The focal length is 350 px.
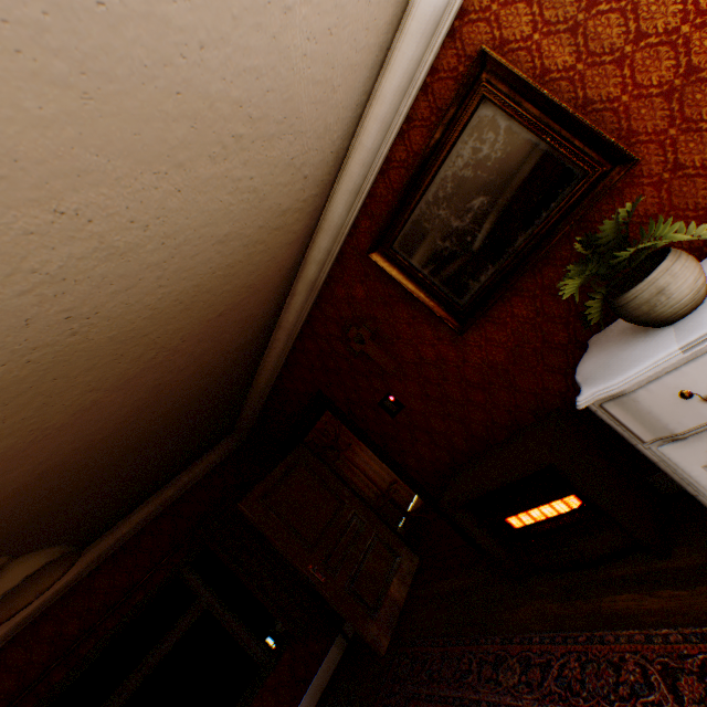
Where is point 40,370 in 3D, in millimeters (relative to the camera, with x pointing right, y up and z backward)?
(-1518, -83, -1714)

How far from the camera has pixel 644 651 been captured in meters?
1.82

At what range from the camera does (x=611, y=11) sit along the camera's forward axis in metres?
1.59

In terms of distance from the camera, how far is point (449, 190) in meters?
2.29

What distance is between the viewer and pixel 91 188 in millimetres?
1294

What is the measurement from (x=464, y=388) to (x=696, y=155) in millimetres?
1909

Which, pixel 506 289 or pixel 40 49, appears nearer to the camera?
pixel 40 49

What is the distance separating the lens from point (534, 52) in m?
1.79

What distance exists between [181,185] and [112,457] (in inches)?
98.1

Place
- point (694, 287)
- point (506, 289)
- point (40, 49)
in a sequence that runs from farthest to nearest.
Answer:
point (506, 289) > point (694, 287) > point (40, 49)

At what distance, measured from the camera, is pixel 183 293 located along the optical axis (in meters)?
2.16

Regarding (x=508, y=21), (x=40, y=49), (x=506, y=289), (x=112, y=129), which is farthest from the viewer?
(x=506, y=289)

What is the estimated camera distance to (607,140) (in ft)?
5.70

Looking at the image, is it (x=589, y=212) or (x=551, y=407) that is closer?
(x=589, y=212)

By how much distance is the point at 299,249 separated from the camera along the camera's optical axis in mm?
2941

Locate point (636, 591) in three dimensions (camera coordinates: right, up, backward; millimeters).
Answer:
(1695, -1424, -2115)

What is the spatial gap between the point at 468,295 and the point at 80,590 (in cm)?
512

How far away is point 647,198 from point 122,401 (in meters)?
3.39

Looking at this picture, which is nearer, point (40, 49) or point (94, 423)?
point (40, 49)

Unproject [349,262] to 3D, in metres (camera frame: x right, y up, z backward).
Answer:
(-0.03, 0.77, -3.00)

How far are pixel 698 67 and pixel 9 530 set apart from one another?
4791mm

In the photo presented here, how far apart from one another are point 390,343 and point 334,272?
0.80 m

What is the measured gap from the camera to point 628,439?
1.66 metres
